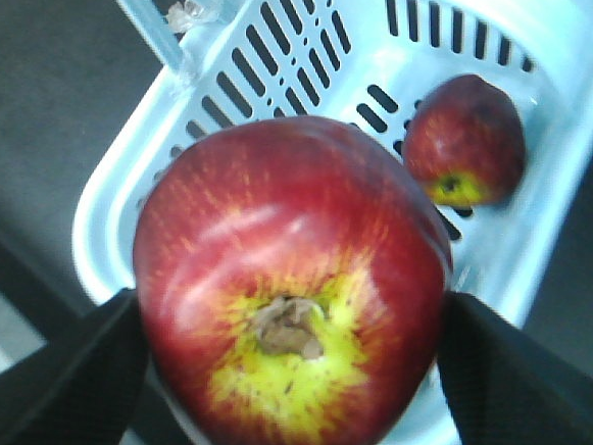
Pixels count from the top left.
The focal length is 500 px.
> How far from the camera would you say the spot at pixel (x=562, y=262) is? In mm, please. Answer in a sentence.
The camera is separated from the spot at pixel (x=562, y=262) by 329 millimeters.
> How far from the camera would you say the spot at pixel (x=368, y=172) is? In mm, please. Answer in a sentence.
The camera is separated from the spot at pixel (x=368, y=172) by 106 millimeters.
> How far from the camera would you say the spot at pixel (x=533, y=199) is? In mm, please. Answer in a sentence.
The camera is separated from the spot at pixel (x=533, y=199) by 205 millimeters.
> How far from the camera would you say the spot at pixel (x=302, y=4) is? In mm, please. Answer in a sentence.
The camera is separated from the spot at pixel (x=302, y=4) by 321 millimeters.
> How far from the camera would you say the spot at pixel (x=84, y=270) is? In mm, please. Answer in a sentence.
The camera is separated from the spot at pixel (x=84, y=270) by 243 millimeters.
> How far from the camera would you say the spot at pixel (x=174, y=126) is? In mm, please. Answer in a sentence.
The camera is separated from the spot at pixel (x=174, y=126) by 274 millimeters.
